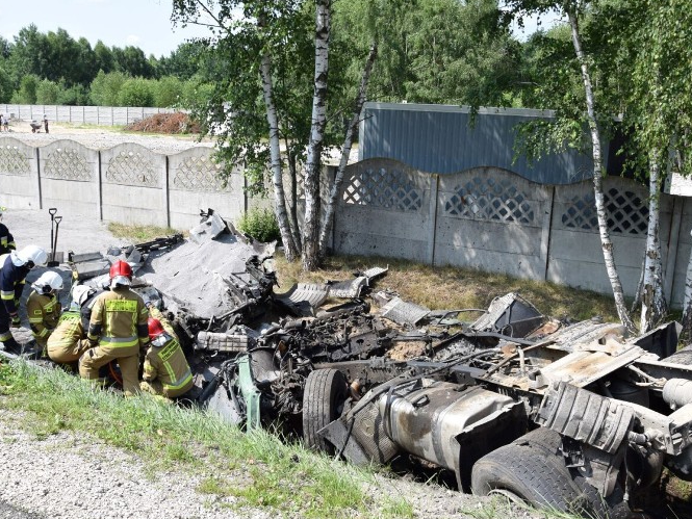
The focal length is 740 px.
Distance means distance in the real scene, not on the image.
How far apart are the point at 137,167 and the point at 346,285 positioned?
259 inches

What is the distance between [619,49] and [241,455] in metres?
6.41

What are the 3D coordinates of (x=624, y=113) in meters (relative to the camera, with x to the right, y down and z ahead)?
(3.44, -1.80, 9.20)

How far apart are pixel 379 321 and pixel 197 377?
2.20m

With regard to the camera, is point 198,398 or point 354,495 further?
point 198,398

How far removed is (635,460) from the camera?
15.8 ft

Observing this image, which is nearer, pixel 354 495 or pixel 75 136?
pixel 354 495

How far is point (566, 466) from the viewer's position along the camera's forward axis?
4.56 m

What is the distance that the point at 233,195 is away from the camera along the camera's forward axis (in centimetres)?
1383

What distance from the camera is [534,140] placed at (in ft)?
32.6

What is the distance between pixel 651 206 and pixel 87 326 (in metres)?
6.55

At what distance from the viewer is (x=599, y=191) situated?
30.5 ft

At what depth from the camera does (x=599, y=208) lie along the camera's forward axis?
9326 mm

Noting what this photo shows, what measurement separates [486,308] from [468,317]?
33 cm

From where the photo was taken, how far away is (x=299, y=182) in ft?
42.5

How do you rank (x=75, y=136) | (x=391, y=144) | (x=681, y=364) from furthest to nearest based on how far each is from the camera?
(x=75, y=136) > (x=391, y=144) > (x=681, y=364)

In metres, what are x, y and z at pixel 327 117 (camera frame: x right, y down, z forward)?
(-0.31, -2.34, 12.19)

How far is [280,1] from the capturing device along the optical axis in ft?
35.8

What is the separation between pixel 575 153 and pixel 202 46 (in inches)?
280

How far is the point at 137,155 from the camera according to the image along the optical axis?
15.0m

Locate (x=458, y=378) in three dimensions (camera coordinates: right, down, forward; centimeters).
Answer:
(89, 94, 593)

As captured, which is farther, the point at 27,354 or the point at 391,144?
the point at 391,144

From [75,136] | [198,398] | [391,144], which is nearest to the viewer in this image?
[198,398]
